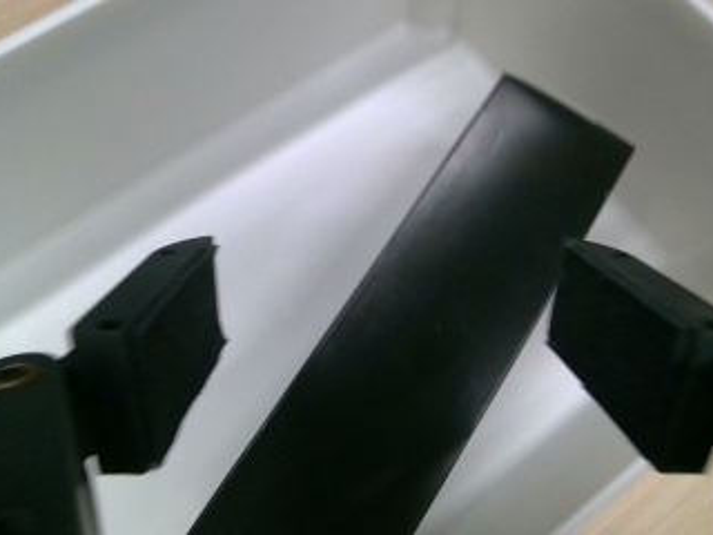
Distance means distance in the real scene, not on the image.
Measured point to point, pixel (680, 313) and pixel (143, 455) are 84 millimeters apart.
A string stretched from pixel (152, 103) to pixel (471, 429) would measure 158 millimeters.
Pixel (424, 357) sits 143 millimeters from the camera.
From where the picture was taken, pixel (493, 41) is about 212 millimeters away.
